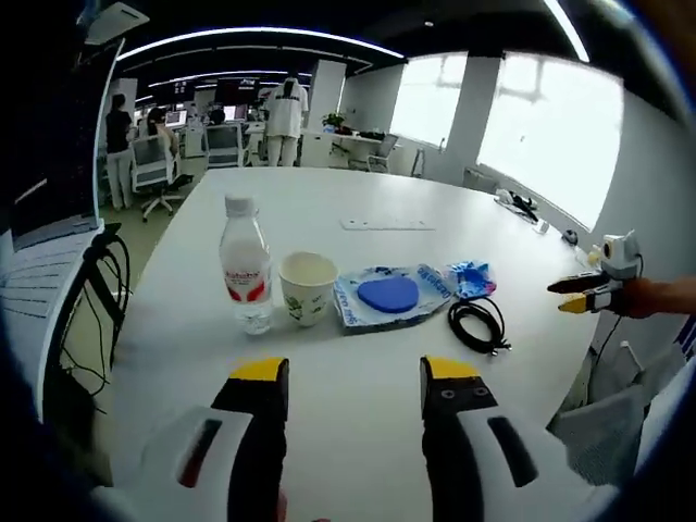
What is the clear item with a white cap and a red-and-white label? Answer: A plastic bottle
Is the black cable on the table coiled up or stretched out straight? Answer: The black cable is coiled up.
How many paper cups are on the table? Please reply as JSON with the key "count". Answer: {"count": 1}
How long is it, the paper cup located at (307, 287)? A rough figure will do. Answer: The estimate for the length of the paper cup located at (307, 287) is 10 centimetres.
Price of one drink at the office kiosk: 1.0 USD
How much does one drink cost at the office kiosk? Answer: 1.0 USD
